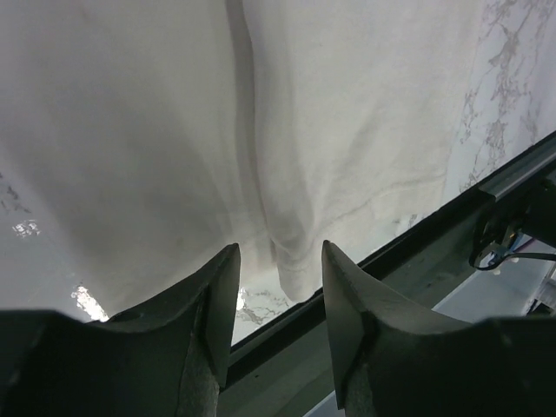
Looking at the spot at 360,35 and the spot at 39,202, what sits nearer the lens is the spot at 39,202.
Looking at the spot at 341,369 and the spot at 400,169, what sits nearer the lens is the spot at 341,369.
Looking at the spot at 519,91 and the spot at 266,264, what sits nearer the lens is the spot at 266,264.
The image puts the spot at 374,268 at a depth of 276 mm.
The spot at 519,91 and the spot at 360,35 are 194 mm apart.
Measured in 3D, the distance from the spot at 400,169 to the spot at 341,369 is 153 mm.
